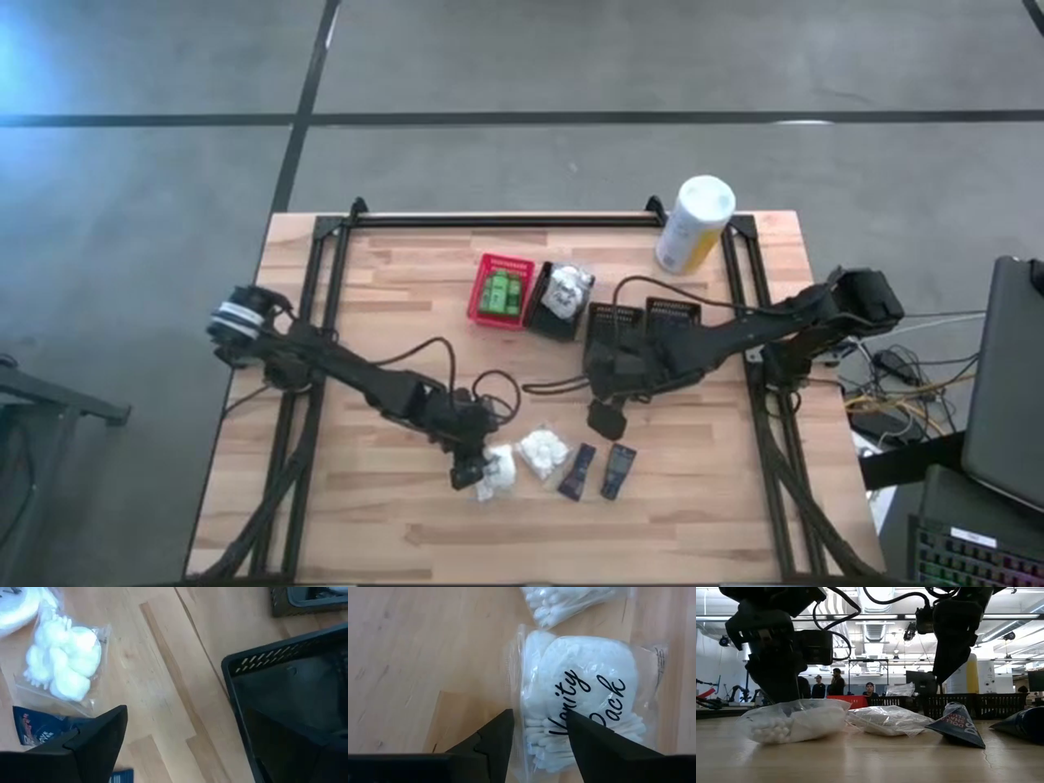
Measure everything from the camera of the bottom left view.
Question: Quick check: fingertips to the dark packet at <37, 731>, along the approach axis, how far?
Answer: Still 4.8 centimetres.

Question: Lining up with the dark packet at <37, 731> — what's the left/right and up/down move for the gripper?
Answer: 14.2 centimetres left and 4.8 centimetres down, then it's aligned.

